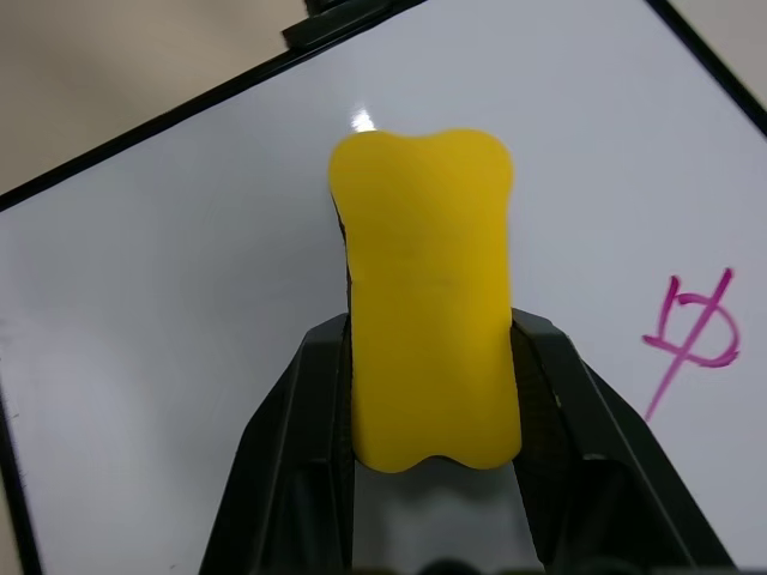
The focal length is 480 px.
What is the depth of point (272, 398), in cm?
7.3
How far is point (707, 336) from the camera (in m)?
0.10
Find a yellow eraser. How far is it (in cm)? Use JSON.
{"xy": [426, 300], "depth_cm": 8.8}
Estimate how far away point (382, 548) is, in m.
0.09
